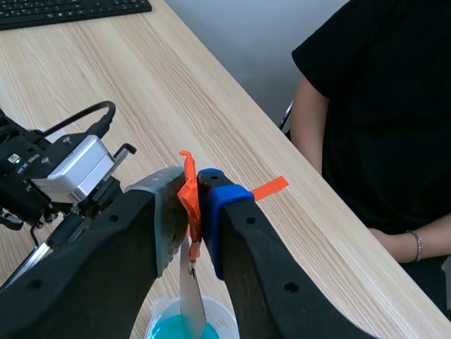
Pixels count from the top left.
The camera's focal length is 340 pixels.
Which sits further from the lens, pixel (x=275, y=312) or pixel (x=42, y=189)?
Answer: Of pixel (x=42, y=189) and pixel (x=275, y=312), the one farther from the camera is pixel (x=42, y=189).
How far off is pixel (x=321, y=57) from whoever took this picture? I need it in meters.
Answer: The depth of pixel (x=321, y=57) is 0.709m.
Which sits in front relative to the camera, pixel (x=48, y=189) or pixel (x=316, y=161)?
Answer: Depth-wise, of pixel (x=48, y=189) and pixel (x=316, y=161), the nearer is pixel (x=48, y=189).
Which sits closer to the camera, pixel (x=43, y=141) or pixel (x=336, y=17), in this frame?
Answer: In this photo, of pixel (x=43, y=141) and pixel (x=336, y=17), the one closer to the camera is pixel (x=43, y=141).
